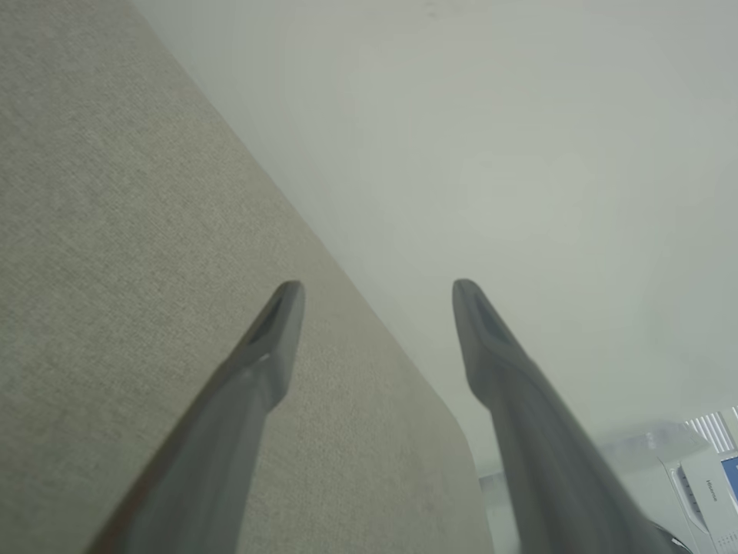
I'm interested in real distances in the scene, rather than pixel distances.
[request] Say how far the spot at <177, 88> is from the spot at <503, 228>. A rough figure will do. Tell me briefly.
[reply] Roughly 532 mm.
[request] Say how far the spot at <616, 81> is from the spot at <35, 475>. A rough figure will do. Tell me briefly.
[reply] Roughly 712 mm.
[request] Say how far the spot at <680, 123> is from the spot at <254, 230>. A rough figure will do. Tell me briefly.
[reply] Roughly 666 mm.
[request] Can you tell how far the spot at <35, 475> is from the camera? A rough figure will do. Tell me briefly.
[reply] Close to 140 mm.
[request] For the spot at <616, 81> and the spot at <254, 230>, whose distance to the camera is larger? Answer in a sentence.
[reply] The more distant is the spot at <616, 81>.
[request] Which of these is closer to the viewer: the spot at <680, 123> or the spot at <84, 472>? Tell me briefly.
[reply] The spot at <84, 472>.
